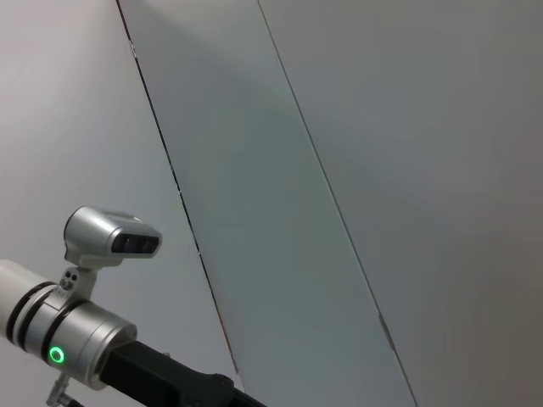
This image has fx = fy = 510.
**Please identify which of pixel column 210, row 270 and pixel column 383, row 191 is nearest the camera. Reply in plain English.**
Of pixel column 210, row 270 and pixel column 383, row 191, the one in front from the camera's view is pixel column 383, row 191.

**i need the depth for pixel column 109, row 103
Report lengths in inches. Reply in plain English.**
The depth of pixel column 109, row 103 is 41 in.

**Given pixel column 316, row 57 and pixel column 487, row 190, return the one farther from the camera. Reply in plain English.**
As for pixel column 316, row 57 and pixel column 487, row 190, the farther away is pixel column 316, row 57.

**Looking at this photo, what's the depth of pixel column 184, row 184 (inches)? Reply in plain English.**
From the look of it, pixel column 184, row 184 is 41 in from the camera.

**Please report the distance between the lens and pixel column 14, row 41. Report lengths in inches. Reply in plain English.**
The distance from the camera to pixel column 14, row 41 comes out to 38 in.

